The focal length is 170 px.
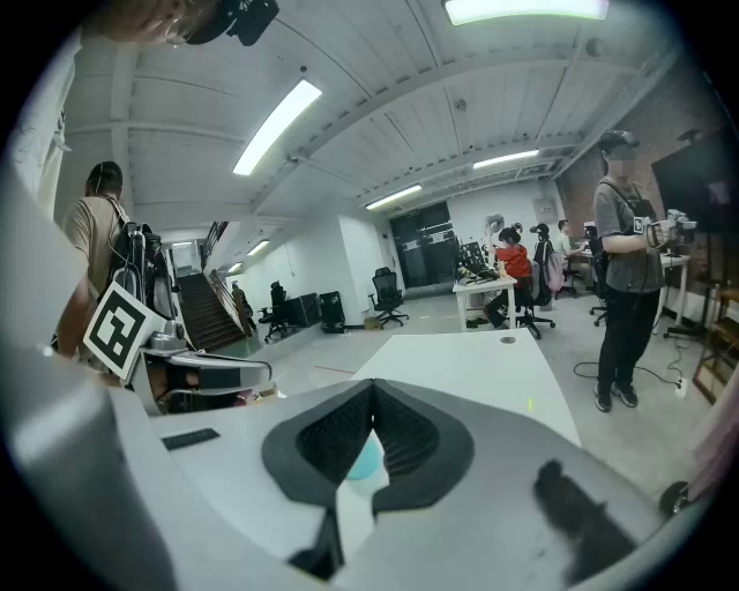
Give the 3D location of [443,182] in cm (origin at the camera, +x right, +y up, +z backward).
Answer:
(165.9, 267.8, -356.6)

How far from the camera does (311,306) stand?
3995 millimetres

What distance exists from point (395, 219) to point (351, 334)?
4.03 m

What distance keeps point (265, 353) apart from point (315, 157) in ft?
10.98

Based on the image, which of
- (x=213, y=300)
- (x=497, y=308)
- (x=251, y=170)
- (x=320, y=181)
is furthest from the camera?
(x=213, y=300)

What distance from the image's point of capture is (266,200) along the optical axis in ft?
7.92

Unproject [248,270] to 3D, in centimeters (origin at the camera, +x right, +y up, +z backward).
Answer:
(-431.0, 84.9, -521.3)

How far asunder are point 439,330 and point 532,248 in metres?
3.77

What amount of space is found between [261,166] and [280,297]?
9.364ft

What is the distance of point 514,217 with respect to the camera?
371.2 centimetres

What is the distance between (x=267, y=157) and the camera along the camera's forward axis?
1729mm

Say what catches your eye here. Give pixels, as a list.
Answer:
- teal bottle (365,459)

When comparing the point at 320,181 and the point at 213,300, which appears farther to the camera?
the point at 213,300

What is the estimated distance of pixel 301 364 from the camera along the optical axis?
101.77 inches

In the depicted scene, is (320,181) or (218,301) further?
(218,301)

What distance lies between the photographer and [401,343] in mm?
786

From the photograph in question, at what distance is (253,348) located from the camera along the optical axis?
3.05 m

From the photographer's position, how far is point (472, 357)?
1.728 feet
